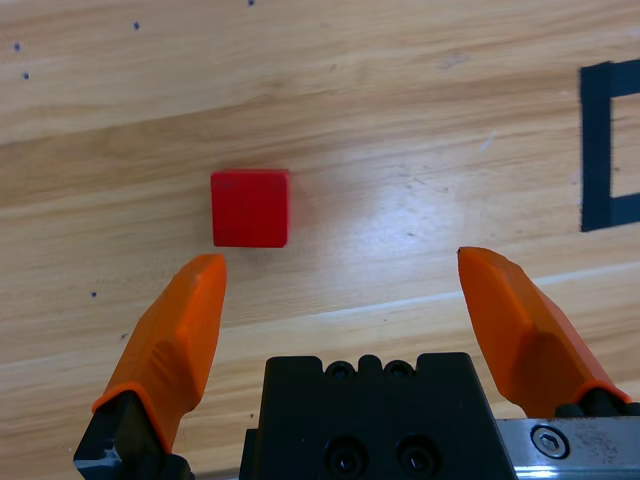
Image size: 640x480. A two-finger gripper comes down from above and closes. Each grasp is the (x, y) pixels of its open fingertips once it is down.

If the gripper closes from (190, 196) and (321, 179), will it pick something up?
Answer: Yes

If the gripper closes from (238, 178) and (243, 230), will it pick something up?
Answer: No

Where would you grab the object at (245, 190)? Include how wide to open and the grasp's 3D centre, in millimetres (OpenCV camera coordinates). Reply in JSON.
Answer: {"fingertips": [[204, 204], [309, 204]], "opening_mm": 63, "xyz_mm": [-37, -23, 237]}

